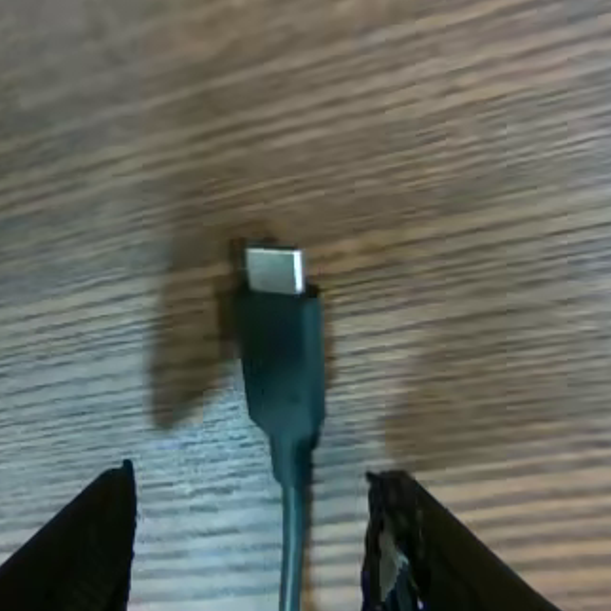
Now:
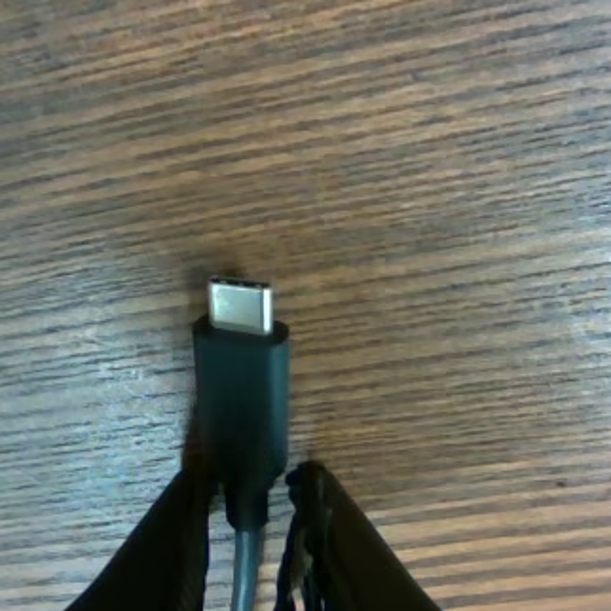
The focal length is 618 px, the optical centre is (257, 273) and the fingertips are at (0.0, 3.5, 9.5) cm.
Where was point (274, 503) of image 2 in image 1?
[320, 464]
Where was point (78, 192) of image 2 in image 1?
[139, 172]
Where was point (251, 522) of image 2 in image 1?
[295, 480]
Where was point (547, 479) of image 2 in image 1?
[590, 440]
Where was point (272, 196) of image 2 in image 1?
[307, 168]
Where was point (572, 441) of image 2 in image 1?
out of view
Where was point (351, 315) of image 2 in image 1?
[385, 278]
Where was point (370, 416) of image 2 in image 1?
[409, 377]
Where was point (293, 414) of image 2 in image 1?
[332, 375]
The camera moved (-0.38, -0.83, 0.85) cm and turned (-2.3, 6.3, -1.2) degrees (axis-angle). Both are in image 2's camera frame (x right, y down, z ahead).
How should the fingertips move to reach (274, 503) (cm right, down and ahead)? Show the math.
Same point in image 1: (320, 464)
Lens distortion: small
Without the rotation = (320, 464) rotated by (2.3, -6.3, 1.2) degrees = (248, 437)
Shift in y = 437 - 503 = -66 px
Pixels from centre = 437 - 273 = 164 px
Depth = (focal length * move down - pixels from centre * move ahead) / shift = (618 * (-0.83) - 164 * 0.85) / (-66) = (-512.94 - 139.4) / (-66) = -652.34 / (-66) = 9.9 cm
Right of the camera = (x - centre x) * depth / focal length = (274 - 257) * 9.9 / 618 = 0.3 cm
Down from the camera = (y - centre y) * depth / focal length = (503 - 273) * 9.9 / 618 = 3.7 cm
From the fingertips = (right, down, depth) - fingertips = (0.3, 3.7, 9.9) - (0.0, 3.5, 9.5) = (0.3, 0.2, 0.4) cm
Between the fingers? yes
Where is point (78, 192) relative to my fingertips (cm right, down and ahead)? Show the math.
Same point in image 1: (139, 172)
Lens distortion: small
Without the rotation = (139, 172) rotated by (2.3, -6.3, 1.2) degrees = (68, 140)
Shift in y = 140 - 192 = -52 px
Pixels from centre = 140 - 273 = -133 px
Depth = (focal length * move down - pixels from centre * move ahead) / shift = (618 * (-0.83) - (-133) * 0.85) / (-52) = (-512.94 - (-113.05)) / (-52) = -399.89 / (-52) = 7.7 cm
Right of the camera = (x - centre x) * depth / focal length = (78 - 257) * 7.7 / 618 = -2.2 cm
Down from the camera = (y - centre y) * depth / focal length = (192 - 273) * 7.7 / 618 = -1.0 cm
From the fingertips = (right, down, depth) - fingertips = (-2.2, -1.0, 7.7) - (0.0, 3.5, 9.5) = (-2.2, -4.5, -1.8) cm
Between the fingers? no
